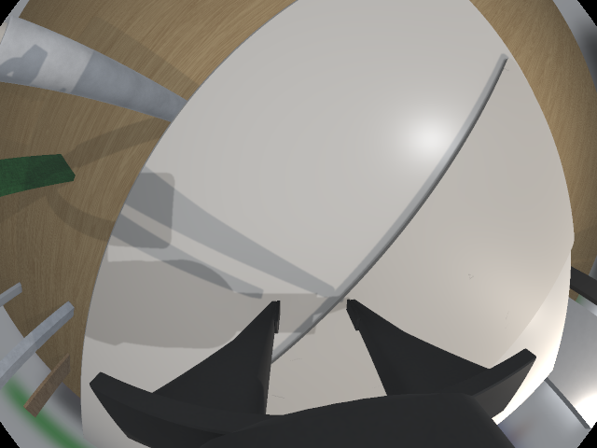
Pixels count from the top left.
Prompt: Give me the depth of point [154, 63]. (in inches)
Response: Roughly 26.0 inches

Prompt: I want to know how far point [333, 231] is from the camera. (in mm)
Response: Roughly 97 millimetres

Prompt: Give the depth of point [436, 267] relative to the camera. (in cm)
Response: Roughly 10.2 centimetres

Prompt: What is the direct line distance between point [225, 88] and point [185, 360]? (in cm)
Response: Roughly 16.0 centimetres

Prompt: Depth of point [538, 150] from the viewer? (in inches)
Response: Roughly 3.4 inches

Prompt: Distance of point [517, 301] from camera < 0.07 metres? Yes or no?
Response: No

